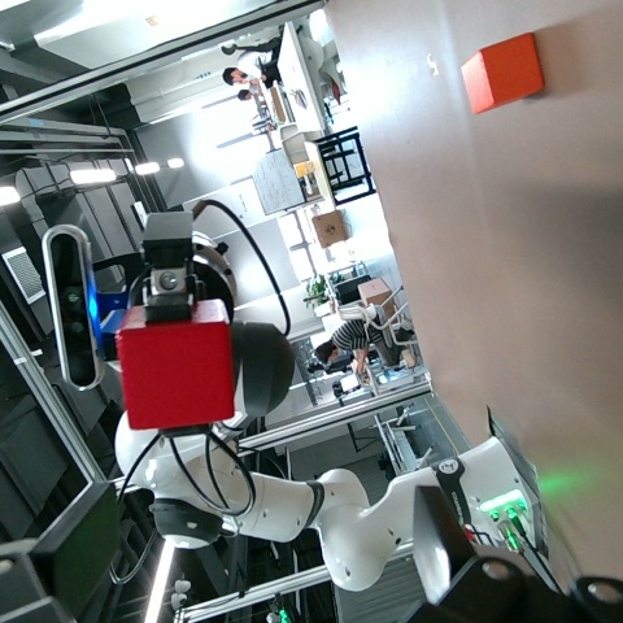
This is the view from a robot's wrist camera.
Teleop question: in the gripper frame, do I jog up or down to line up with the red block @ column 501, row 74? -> up
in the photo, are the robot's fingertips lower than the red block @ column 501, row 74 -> yes
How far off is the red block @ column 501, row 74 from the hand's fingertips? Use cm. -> 43.1 cm
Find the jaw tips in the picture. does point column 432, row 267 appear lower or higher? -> higher
